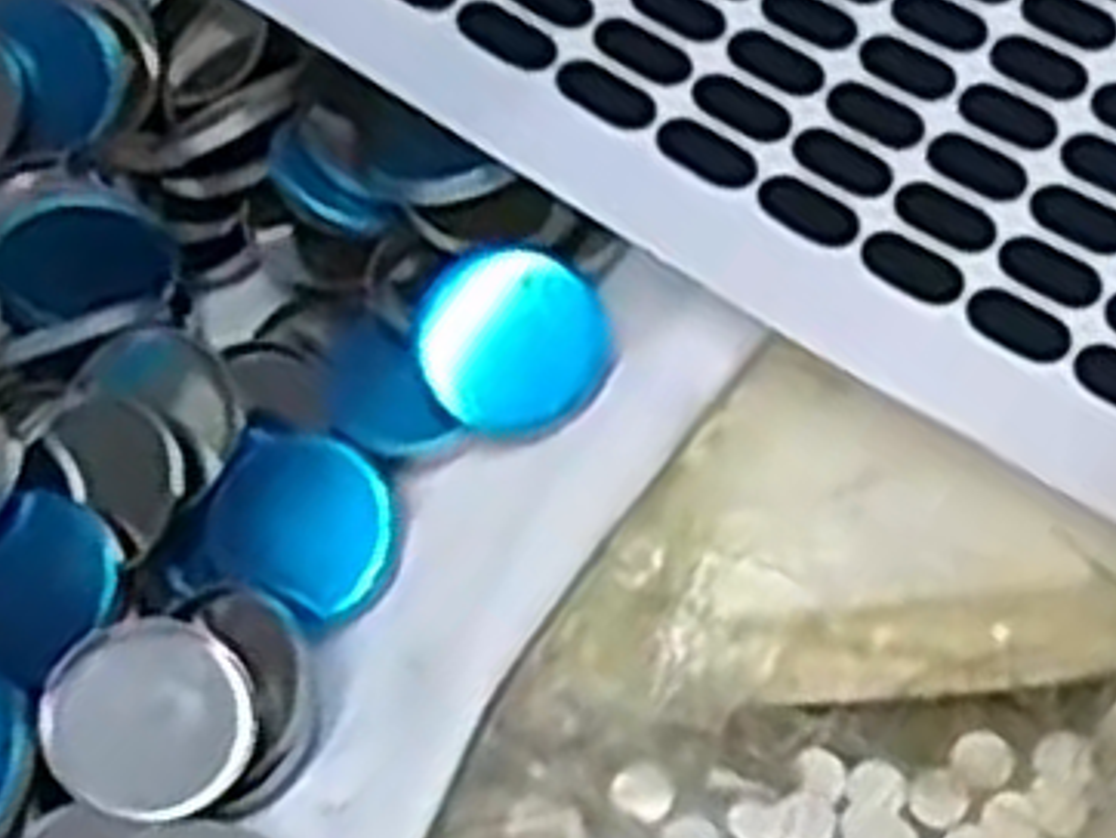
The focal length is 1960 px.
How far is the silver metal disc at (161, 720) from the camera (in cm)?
30.3
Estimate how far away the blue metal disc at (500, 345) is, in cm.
31.8
